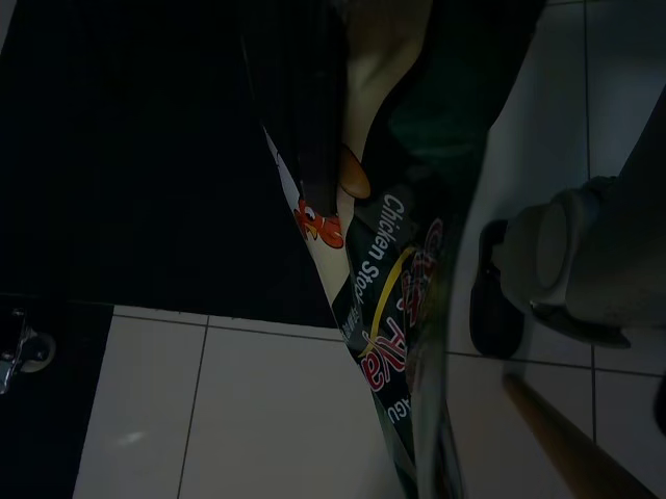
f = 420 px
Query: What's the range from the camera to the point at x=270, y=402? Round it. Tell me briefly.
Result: Maybe 25 in.
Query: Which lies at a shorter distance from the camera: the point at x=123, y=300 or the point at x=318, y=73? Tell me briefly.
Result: The closer one is the point at x=318, y=73.
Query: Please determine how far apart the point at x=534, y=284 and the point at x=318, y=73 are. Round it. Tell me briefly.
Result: 11 in
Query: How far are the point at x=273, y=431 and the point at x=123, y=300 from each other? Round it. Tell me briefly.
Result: About 11 in, straight-line.
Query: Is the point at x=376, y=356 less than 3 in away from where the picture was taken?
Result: No.
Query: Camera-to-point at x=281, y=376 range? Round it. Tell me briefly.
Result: 25 in or so.
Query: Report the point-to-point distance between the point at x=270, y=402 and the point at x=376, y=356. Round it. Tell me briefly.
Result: Around 22 in.
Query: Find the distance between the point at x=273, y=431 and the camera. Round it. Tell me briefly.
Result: Roughly 24 in from the viewpoint.
